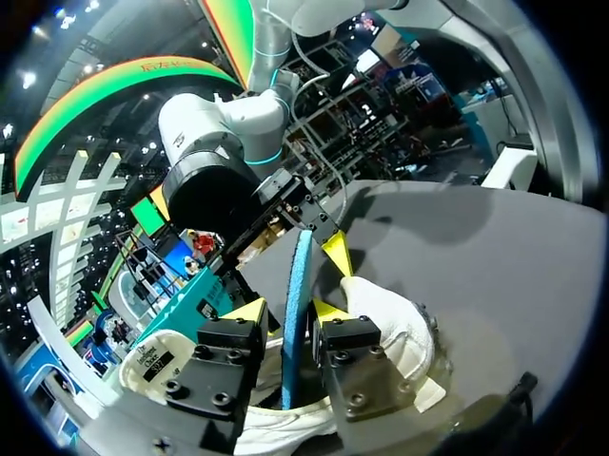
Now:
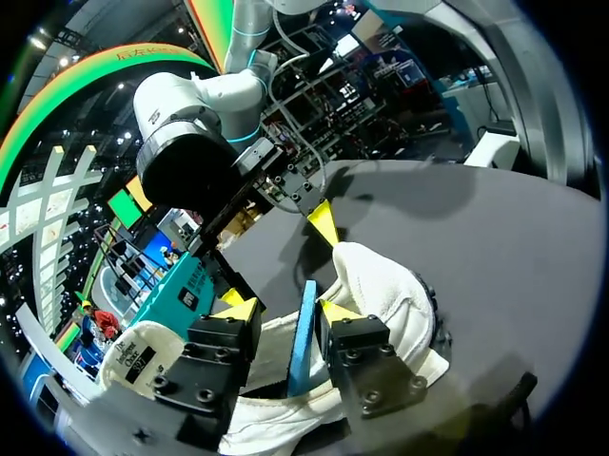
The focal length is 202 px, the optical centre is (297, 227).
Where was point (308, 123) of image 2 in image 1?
[332, 140]
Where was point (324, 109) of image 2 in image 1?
[348, 126]
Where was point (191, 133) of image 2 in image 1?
[214, 165]
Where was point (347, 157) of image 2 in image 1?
[370, 175]
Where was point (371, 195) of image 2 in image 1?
[390, 217]
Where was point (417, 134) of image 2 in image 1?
[439, 150]
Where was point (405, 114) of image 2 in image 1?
[427, 130]
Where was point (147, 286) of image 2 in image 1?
[165, 293]
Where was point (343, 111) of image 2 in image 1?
[366, 128]
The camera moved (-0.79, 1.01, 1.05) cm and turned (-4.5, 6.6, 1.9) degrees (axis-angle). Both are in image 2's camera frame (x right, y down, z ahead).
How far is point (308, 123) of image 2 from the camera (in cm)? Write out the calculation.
Same point in image 1: (332, 140)
Lens distortion: too large to triangulate
Depth ~ 211.2 cm
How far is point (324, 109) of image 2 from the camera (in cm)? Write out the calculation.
Same point in image 1: (348, 126)
Lens distortion: too large to triangulate
Depth ~ 210.3 cm
